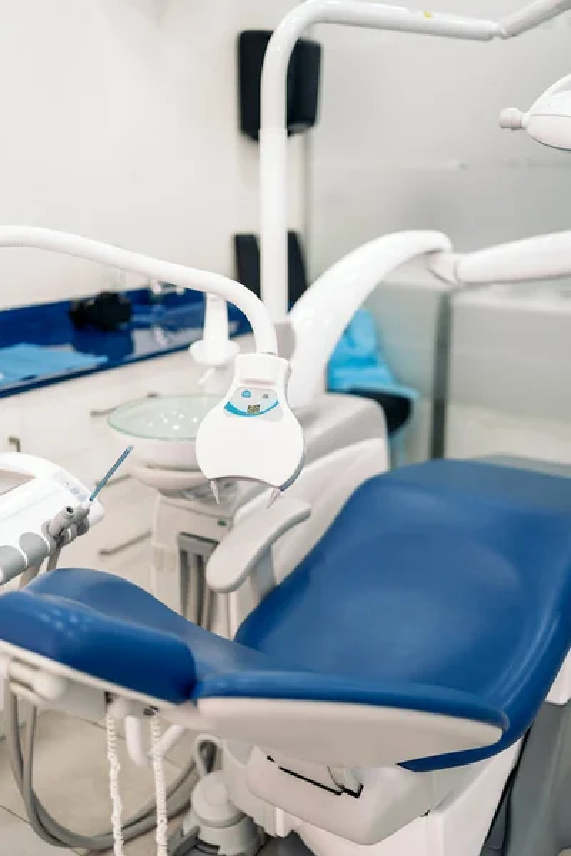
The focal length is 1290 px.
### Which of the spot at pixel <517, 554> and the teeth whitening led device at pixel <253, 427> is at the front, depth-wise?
teeth whitening led device at pixel <253, 427>

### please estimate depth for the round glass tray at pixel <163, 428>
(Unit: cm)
243

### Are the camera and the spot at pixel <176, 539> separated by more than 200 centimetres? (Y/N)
Y

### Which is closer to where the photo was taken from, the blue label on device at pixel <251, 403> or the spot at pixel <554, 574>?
blue label on device at pixel <251, 403>

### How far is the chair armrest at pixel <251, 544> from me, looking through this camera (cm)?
220

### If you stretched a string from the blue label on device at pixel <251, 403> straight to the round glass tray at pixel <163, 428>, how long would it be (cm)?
51

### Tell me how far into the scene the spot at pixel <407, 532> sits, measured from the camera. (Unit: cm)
243

